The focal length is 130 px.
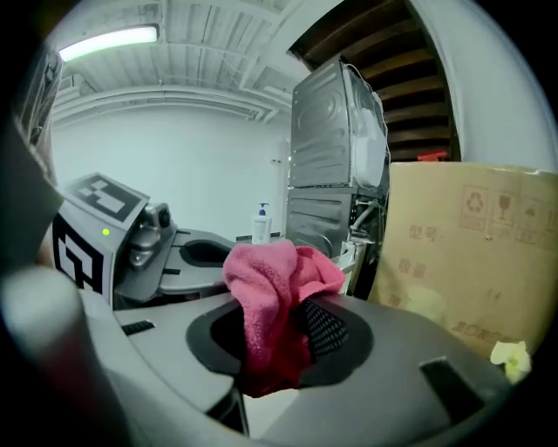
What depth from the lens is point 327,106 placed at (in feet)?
1.872

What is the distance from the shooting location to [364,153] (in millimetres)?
499

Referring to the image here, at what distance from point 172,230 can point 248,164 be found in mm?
2290

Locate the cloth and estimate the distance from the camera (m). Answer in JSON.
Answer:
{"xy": [270, 279], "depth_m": 0.085}

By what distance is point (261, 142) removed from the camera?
2.167 m

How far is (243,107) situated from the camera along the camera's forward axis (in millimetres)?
1706

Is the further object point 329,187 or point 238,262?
point 329,187

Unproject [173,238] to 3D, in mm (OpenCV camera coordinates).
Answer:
(-107, 17, 110)

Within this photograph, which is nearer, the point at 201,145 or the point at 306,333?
the point at 306,333

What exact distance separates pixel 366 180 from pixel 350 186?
0.322ft

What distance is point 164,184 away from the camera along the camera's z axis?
1.565 metres

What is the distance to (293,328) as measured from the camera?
0.301 ft

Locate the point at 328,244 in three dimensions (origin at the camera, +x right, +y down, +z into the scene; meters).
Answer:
(0.259, 0.120, 0.677)

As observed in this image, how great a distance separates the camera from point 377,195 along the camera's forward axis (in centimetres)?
65.2

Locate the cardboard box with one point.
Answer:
(471,253)

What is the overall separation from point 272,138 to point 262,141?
8.66 inches

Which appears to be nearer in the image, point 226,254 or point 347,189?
point 226,254

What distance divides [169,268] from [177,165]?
2.297 metres

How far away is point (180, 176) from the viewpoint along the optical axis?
1669mm
